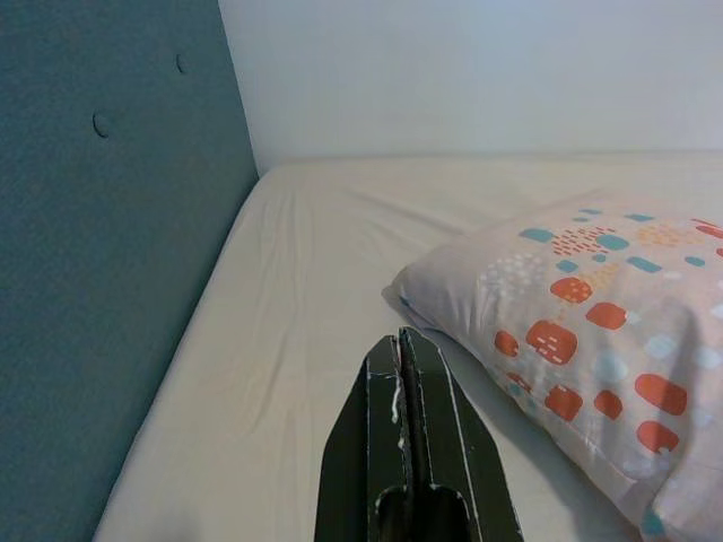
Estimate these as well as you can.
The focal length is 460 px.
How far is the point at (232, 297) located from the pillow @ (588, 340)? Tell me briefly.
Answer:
approx 43.7 centimetres
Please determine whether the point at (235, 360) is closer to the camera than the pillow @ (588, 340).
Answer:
no
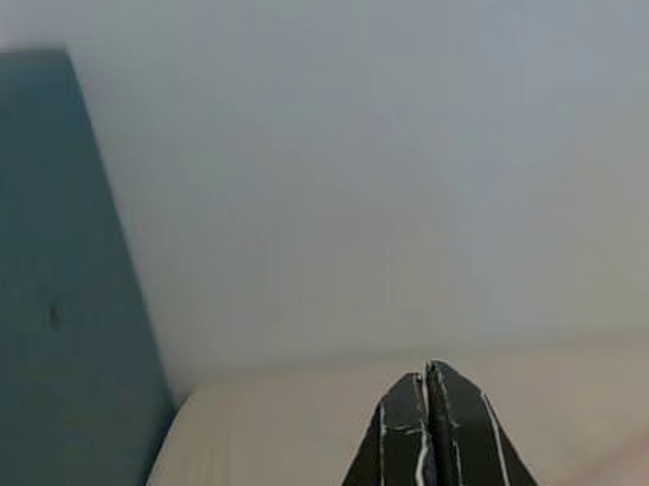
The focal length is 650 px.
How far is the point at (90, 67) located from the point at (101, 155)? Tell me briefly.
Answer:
approx 10.0 centimetres
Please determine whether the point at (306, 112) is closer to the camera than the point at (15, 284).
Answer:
no
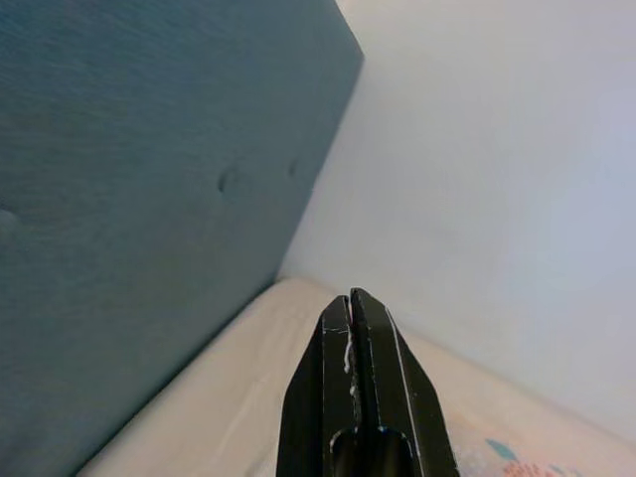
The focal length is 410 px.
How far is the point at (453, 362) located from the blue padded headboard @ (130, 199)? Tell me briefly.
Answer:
approx 74.3 centimetres
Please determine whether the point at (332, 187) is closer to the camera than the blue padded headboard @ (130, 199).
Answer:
no
